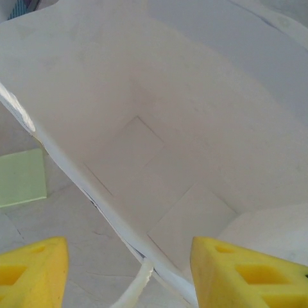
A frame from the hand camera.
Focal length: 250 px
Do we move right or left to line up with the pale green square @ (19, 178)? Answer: left
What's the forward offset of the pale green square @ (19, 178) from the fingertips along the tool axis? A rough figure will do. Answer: 0.26 m
